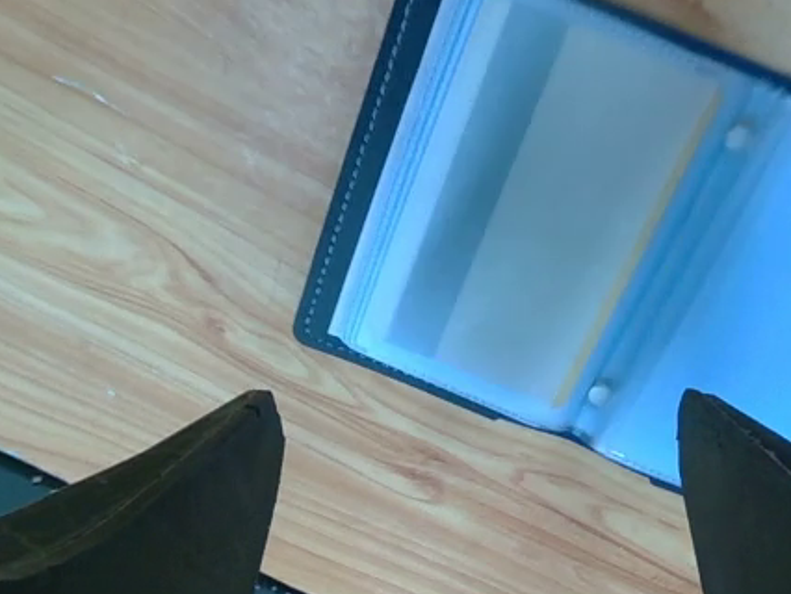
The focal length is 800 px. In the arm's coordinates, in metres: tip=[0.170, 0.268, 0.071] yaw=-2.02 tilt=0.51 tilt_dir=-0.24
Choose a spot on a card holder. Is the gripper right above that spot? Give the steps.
Card holder: pixel (635, 227)
Where the gripper would land: (478, 321)
Gap right in the picture ≈ 0.036 m
Gap up in the picture ≈ 0.025 m
Picture right, in the arm's axes = (cos(yaw), sin(yaw)) = (cos(-2.02), sin(-2.02)) = (-0.434, -0.901)
Picture up, in the arm's axes = (-sin(yaw), cos(yaw)) = (0.901, -0.434)
Move = gap right × picture right + gap up × picture up = 0.036 × (-0.434, -0.901) + 0.025 × (0.901, -0.434) = (0.007, -0.043) m
New position = tip + move = (0.170, 0.268) + (0.007, -0.043) = (0.177, 0.225) m
Distance to move = √(0.007² + (-0.043)²) = 0.044 m
Lined up (within 0.02 m)? 0.044 ≥ 0.02, so no
